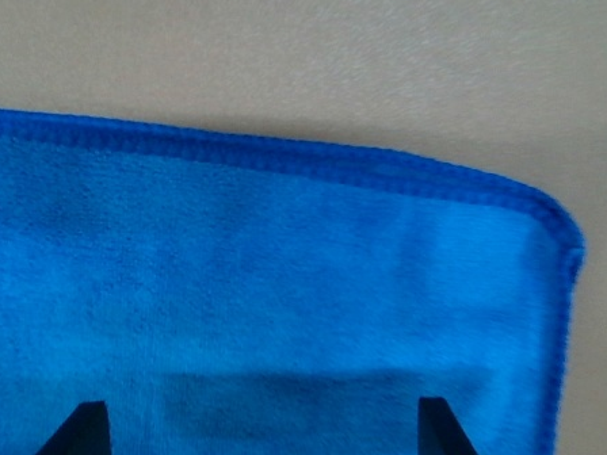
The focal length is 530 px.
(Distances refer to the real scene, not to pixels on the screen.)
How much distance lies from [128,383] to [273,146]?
8.5 cm

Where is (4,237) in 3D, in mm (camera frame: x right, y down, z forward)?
(-87, 3, 151)

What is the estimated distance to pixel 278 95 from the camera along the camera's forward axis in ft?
0.482

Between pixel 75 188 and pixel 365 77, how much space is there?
3.47 inches

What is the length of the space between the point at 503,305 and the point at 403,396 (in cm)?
4.1

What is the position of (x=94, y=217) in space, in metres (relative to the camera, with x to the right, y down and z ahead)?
(-0.060, -0.003, 0.151)

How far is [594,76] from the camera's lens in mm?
147

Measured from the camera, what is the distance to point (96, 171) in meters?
0.148

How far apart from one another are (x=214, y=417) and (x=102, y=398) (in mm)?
35

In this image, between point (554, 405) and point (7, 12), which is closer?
point (7, 12)

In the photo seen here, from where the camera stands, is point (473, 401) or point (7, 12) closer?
point (7, 12)

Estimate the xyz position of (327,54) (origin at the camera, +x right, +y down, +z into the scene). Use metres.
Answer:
(0.007, -0.048, 0.145)

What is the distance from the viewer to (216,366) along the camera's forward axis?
0.160 metres

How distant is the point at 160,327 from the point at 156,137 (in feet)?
0.184

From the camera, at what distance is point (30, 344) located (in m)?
0.157

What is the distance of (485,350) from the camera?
16.0 cm

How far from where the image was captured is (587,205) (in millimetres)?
155

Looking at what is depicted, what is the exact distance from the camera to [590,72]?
0.147 m

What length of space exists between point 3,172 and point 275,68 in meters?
0.083

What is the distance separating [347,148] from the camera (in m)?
0.149
